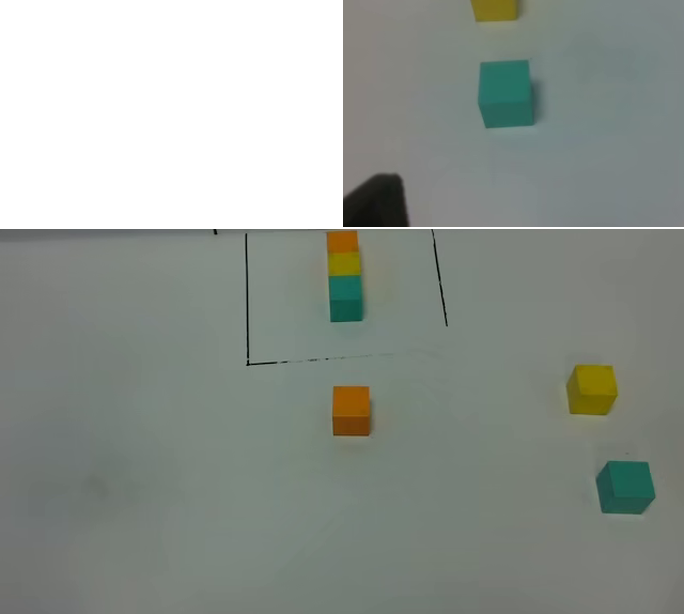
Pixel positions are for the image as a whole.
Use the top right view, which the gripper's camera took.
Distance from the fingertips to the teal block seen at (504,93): 10.2 in.
